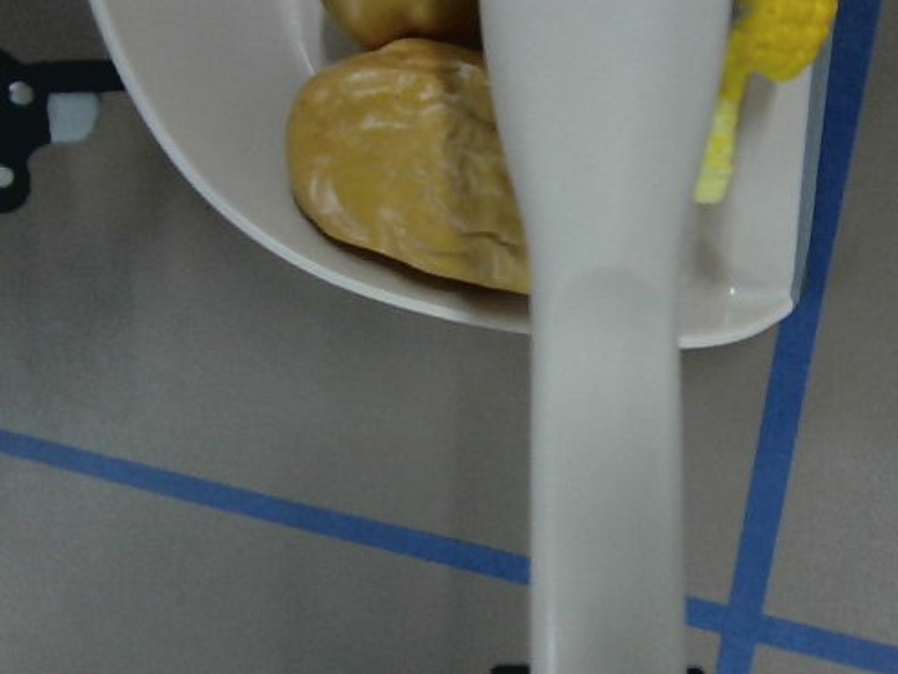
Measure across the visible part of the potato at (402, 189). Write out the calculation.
Physical span: about 5.1 cm
Edges: (371, 52), (421, 269)
Span in the image = sqrt((421 - 371)^2 + (269 - 52)^2) = 223 px
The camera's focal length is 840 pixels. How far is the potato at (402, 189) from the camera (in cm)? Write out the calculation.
Depth = focal length * physical span / span in the image = 840 * 5.1 / 223 = 19.2 cm
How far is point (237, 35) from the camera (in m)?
0.230
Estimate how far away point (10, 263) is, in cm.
29.7
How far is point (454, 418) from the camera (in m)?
0.264
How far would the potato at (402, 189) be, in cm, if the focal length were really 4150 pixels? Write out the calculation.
Depth = focal length * physical span / span in the image = 4150 * 5.1 / 223 = 94.9 cm
